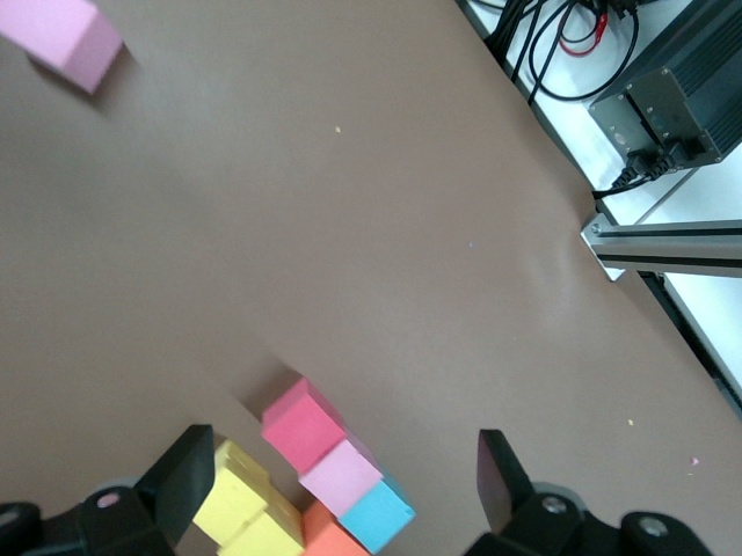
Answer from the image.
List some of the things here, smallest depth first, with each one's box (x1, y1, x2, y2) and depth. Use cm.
1. light pink cube: [0, 0, 123, 94], 36.9 cm
2. yellow cube: [194, 440, 272, 546], 42.7 cm
3. hot pink cube: [262, 378, 345, 475], 43.7 cm
4. light pink cube: [299, 434, 383, 517], 44.8 cm
5. blue cube: [339, 473, 415, 555], 46.1 cm

